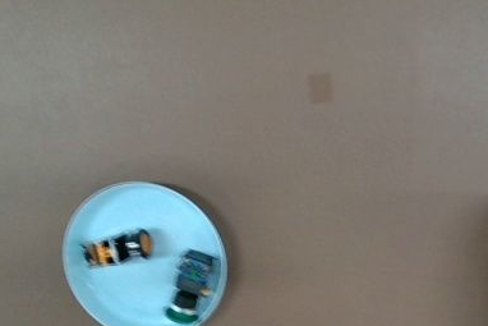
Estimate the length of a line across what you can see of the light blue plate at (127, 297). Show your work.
Real size ≈ 19.0 cm
Edges: (64, 260), (226, 260)
Apparent size = 226 − 64 = 162 px
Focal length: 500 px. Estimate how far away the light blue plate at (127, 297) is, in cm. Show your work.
Depth = focal length × real size ÷ apparent size = 500 × 19.0 ÷ 162 = 58.6 cm
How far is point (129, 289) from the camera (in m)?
0.582
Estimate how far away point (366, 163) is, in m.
0.538
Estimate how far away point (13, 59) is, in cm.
53.6
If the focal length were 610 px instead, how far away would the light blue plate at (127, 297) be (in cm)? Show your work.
Depth = focal length × real size ÷ apparent size = 610 × 19.0 ÷ 162 = 71.5 cm
